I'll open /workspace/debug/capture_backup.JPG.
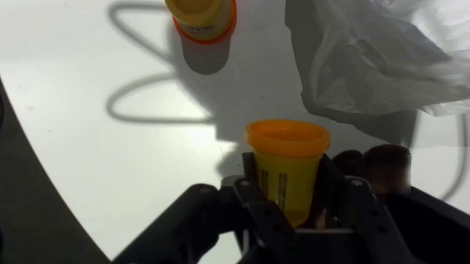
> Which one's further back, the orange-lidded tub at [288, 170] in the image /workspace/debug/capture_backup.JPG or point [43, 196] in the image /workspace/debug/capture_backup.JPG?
point [43, 196] in the image /workspace/debug/capture_backup.JPG
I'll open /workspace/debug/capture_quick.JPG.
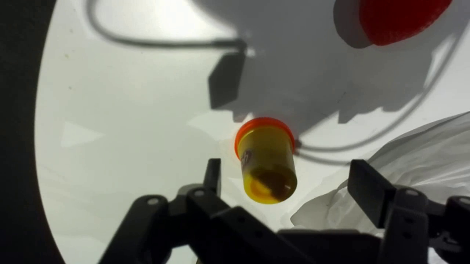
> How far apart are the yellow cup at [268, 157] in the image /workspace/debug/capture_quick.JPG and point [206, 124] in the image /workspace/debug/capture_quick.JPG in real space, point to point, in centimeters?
7.0 cm
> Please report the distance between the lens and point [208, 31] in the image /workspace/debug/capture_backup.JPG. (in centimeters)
19.3 cm
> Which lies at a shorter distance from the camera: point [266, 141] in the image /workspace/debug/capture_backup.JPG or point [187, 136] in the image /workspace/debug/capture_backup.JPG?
point [266, 141] in the image /workspace/debug/capture_backup.JPG
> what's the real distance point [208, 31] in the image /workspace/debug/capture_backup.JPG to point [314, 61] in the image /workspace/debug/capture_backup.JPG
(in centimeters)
9.0 cm
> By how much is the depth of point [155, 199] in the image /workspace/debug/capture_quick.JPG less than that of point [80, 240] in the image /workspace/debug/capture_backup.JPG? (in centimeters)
97.2 cm
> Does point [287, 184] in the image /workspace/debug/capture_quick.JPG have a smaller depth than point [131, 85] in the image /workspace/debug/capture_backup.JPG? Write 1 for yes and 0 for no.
1
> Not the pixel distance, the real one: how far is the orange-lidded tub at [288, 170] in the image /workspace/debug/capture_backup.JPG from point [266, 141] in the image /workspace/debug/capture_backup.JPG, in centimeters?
2.1 cm
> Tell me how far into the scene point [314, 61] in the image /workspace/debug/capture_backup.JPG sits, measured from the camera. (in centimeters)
22.2 cm
